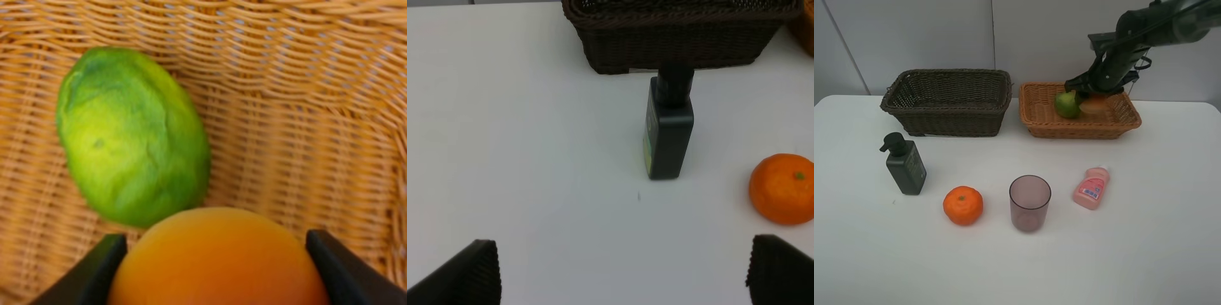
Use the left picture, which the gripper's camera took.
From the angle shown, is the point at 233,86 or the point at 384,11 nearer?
the point at 384,11

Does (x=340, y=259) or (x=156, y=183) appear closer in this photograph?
(x=340, y=259)

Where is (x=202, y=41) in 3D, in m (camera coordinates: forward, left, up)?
(0.210, 0.001, 0.060)

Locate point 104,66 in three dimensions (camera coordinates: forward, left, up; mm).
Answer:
(181, 47, 40)

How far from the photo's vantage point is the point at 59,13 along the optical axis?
0.21 m

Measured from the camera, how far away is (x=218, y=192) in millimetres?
227

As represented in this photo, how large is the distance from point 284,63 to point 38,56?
14.4cm

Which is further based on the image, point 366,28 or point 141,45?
point 141,45

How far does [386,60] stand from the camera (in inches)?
8.12

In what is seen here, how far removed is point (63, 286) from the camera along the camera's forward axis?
94mm

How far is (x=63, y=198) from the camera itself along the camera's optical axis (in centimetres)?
21.9

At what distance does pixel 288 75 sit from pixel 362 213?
0.302 feet

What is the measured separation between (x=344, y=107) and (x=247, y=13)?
0.09 meters

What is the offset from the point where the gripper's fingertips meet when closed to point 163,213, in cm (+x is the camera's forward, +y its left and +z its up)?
(5.1, 2.1, 0.3)

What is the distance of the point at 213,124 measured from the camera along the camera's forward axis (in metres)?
0.23

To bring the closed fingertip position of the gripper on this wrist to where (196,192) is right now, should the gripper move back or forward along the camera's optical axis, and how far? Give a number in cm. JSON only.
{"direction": "forward", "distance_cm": 5.6}

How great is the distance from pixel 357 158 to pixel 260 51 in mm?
88

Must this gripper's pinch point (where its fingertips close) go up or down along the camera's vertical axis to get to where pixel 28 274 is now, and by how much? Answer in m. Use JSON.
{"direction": "down", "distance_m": 0.036}

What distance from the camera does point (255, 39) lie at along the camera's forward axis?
0.681 feet

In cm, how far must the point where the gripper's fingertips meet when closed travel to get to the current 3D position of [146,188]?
5.6

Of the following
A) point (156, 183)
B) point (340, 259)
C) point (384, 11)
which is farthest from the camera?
point (384, 11)

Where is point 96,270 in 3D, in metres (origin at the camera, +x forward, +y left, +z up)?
(0.104, 0.029, -0.031)

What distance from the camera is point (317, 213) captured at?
9.00 inches

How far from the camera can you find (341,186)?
232 mm

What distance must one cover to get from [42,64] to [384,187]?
214 millimetres

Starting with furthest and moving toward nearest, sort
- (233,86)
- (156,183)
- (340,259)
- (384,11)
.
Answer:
(233,86), (384,11), (156,183), (340,259)

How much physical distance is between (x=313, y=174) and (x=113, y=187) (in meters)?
0.12
